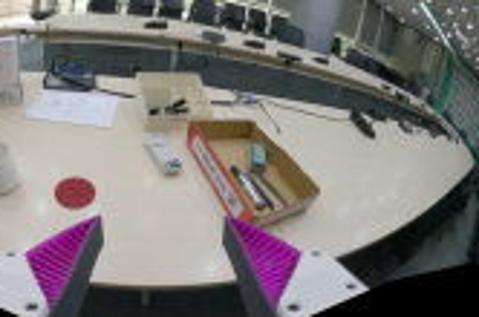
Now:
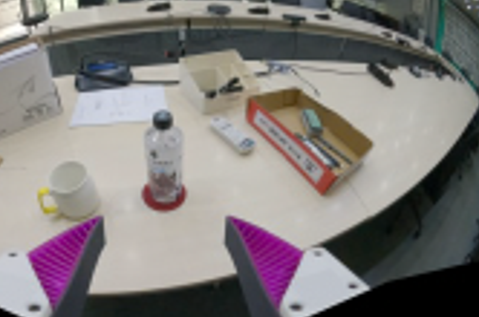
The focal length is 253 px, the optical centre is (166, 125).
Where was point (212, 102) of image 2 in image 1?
[154, 119]
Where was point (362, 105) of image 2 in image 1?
[328, 150]
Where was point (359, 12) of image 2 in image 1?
[362, 63]
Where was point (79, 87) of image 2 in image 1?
[46, 84]
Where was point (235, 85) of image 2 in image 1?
[181, 106]
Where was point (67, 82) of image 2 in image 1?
[39, 78]
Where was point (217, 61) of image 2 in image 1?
[173, 82]
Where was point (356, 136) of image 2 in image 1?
[302, 180]
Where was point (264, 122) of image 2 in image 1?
[199, 148]
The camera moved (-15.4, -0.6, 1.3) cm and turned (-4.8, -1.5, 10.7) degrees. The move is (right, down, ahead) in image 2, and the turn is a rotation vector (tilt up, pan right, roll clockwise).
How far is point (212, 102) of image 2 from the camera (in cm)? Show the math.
In image 1: (154, 119)
Lens distortion: small
Without the rotation = (154, 119) rotated by (4.8, 1.5, -10.7) degrees = (158, 100)
Parallax in x = 158 - 212 = -54 px
Pixels from centre = 158 - 166 = -8 px
Depth = (focal length * move right - pixels from centre * move ahead) / parallax = (253 * (-15.4) - (-8) * 1.3) / (-54) = (-3896.2 - (-10.4)) / (-54) = -3885.8 / (-54) = 72.0 cm
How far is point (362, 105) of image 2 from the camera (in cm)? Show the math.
In image 1: (328, 150)
Lens distortion: too large to triangulate
Depth by eye ~ 78.8 cm
